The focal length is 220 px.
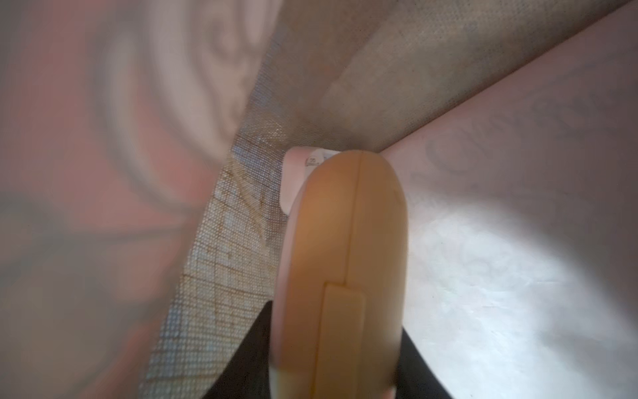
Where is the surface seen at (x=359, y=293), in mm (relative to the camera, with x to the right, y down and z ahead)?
(12, 26, 64)

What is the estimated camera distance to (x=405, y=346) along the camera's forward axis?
0.07 m

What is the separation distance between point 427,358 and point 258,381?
0.14 meters

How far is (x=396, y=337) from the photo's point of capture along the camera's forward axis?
0.07 meters

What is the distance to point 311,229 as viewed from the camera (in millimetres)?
70

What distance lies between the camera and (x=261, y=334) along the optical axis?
7.5 cm

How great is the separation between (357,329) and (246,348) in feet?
0.12

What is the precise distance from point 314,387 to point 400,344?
2.8 cm

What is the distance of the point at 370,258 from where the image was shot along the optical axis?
0.216 feet

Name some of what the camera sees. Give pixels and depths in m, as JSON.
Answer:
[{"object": "alarm clock", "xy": [338, 258], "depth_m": 0.066}]

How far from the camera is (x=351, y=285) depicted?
6.4 cm

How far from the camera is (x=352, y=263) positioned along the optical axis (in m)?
0.07

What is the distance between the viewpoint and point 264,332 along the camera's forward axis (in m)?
0.08

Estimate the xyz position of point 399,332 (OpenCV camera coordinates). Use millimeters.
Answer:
(25, 39, 69)

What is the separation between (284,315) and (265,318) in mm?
21
